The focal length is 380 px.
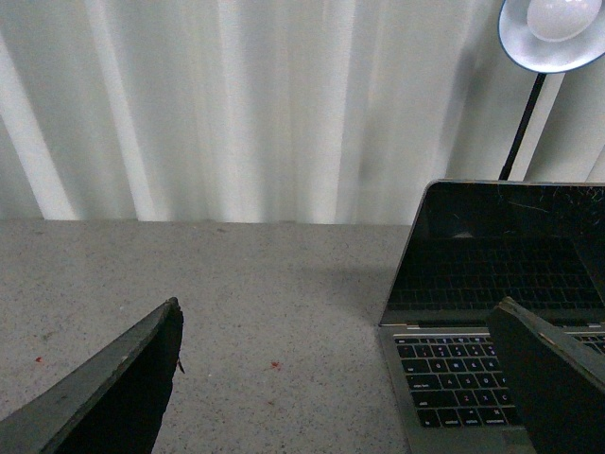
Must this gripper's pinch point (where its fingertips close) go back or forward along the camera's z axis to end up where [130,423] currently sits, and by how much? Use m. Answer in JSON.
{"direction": "back", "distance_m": 0.026}

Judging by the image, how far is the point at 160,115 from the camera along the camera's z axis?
53.5 cm

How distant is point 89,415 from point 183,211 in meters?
0.588

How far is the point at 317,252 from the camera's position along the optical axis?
558 mm

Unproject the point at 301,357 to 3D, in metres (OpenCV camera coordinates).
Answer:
(-0.002, 0.130, 0.394)

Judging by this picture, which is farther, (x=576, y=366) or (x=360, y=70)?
(x=360, y=70)

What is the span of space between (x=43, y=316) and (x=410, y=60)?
1.821 ft

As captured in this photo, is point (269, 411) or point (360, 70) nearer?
point (269, 411)

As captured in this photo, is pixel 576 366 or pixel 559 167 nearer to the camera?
pixel 576 366

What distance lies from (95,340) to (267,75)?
1.264ft

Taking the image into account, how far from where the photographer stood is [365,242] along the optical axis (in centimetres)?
58.5

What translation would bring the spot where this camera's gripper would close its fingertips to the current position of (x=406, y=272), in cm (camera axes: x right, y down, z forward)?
(9.1, 1.7, 25.8)

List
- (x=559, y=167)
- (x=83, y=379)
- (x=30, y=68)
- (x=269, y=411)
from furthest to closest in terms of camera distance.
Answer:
(x=559, y=167) → (x=30, y=68) → (x=269, y=411) → (x=83, y=379)

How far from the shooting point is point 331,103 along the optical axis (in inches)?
20.55

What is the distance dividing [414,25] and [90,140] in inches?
19.18

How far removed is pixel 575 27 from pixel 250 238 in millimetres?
456

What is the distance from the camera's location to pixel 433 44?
1.623 feet

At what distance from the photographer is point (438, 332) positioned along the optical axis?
0.424 metres

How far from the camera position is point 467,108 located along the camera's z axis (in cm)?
54.4

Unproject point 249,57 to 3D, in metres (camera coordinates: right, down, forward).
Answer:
(-0.069, -0.227, 0.487)

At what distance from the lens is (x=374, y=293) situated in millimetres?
486

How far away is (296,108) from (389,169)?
174 mm

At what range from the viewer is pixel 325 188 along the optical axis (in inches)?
23.35

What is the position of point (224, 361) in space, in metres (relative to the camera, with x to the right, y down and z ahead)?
(-0.080, 0.132, 0.386)

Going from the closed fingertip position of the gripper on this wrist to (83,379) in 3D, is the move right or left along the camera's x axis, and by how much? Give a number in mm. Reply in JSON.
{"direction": "left", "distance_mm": 49}

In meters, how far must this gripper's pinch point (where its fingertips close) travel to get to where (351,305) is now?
0.373

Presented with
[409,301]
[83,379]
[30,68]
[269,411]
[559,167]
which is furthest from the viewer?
[559,167]
